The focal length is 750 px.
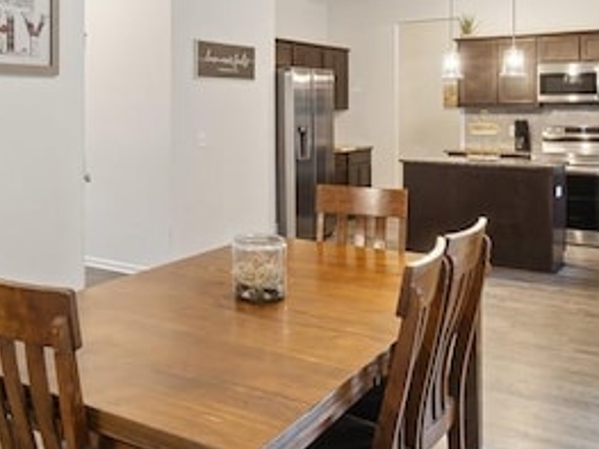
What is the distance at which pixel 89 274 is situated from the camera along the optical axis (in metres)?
5.63

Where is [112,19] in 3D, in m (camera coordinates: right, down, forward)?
(-1.45, -1.60, 5.61)

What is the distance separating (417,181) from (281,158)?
124cm

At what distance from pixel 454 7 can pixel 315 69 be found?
5.55ft

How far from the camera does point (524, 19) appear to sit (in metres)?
8.10

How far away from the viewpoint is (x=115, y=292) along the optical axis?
2.25m

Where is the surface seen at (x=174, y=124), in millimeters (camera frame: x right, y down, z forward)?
(-931, -743, 5458)

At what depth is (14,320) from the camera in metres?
1.33

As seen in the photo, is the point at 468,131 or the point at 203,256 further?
the point at 468,131

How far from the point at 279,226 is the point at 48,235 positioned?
3591mm

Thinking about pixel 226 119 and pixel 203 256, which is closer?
pixel 203 256

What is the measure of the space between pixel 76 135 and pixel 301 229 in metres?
3.57

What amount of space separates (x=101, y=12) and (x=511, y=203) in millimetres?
3490

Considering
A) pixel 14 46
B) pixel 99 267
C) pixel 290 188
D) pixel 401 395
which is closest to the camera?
pixel 401 395

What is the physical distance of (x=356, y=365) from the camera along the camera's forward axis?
5.67ft

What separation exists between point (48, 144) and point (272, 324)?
205cm

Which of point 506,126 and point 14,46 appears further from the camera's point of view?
point 506,126

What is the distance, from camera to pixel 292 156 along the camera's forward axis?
6971mm

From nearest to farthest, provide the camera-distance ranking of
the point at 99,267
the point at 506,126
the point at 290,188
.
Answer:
the point at 99,267 → the point at 290,188 → the point at 506,126

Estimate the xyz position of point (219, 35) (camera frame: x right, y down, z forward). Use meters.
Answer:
(-0.64, -1.51, 5.91)

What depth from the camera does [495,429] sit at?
3.26m

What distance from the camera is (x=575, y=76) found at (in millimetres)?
7679

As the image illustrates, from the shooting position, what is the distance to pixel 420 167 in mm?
6423
